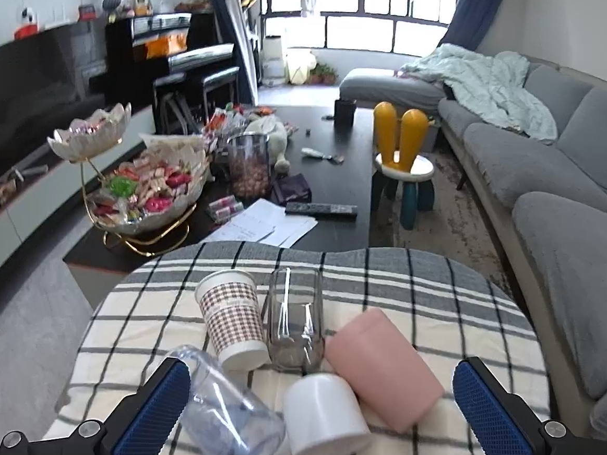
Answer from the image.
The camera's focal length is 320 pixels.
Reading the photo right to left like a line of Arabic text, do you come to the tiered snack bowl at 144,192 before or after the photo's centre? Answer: after
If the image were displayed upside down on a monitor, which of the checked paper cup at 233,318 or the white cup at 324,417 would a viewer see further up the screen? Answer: the white cup
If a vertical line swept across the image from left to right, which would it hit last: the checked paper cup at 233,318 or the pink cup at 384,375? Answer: the pink cup
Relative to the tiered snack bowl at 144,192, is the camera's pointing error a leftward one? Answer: no
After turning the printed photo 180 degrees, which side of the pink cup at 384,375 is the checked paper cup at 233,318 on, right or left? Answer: right
